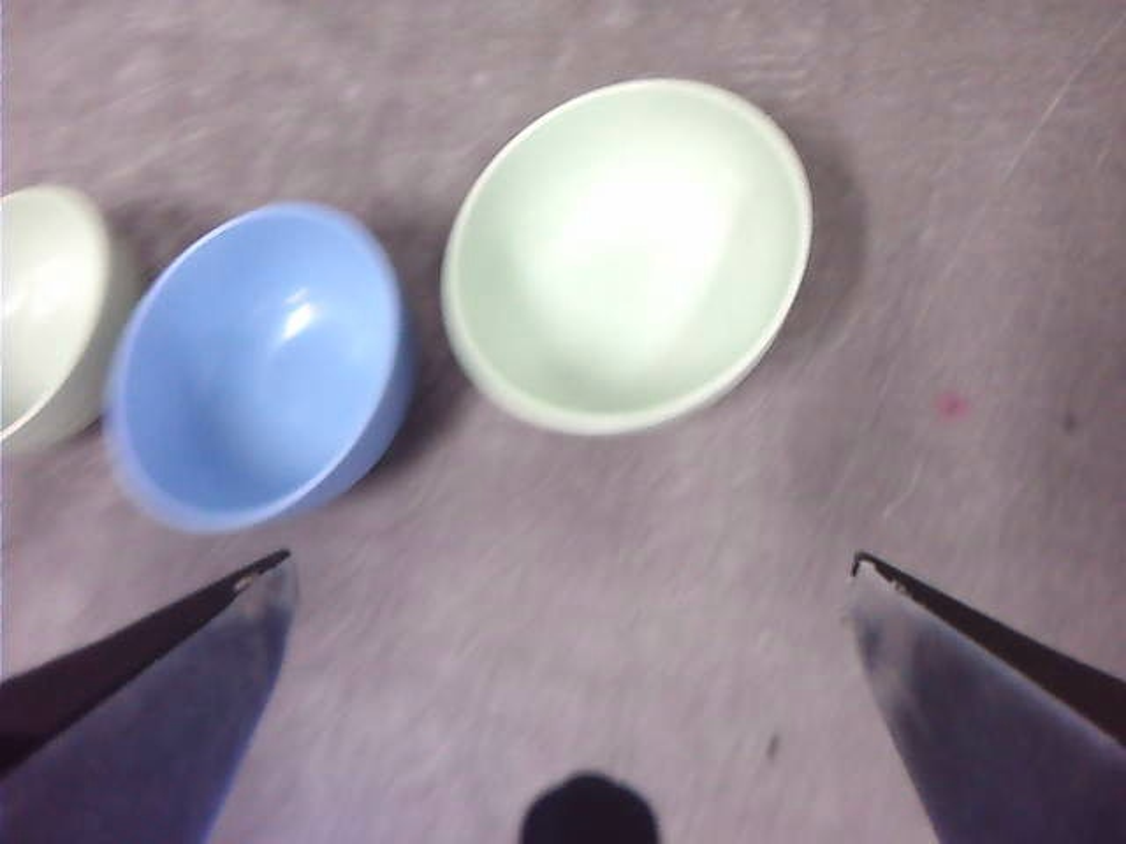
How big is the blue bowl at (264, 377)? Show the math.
Real span ≈ 13.8 cm
Edges: (107, 408), (407, 324)
Span in pixels = √((407 − 107)² + (408 − 324)²) = 312 px
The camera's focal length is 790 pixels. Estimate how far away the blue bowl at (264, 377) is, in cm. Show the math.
Depth = focal length × real span ÷ span in pixels = 790 × 13.8 ÷ 312 = 34.9 cm
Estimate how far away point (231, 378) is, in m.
0.38
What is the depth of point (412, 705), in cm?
32.0
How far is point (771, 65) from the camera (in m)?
0.35
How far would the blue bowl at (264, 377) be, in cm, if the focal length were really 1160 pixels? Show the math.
Depth = focal length × real span ÷ span in pixels = 1160 × 13.8 ÷ 312 = 51.3 cm
